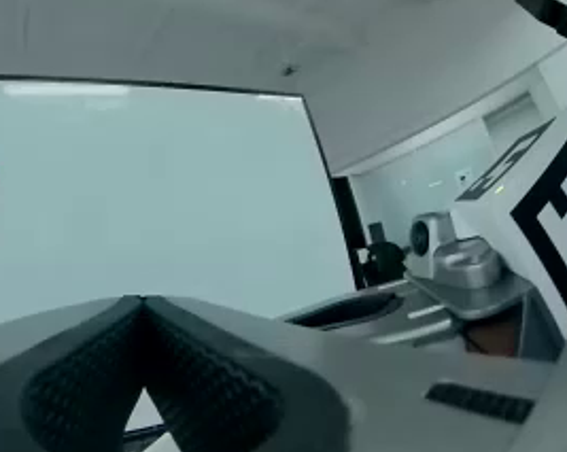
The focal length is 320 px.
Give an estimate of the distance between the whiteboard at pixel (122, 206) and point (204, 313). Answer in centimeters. 69.0
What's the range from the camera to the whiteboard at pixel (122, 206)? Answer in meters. 0.691
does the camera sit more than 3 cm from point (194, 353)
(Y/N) Y
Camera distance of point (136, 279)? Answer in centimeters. 68.8
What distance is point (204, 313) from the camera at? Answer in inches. 3.9
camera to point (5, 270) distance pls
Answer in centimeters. 50.2
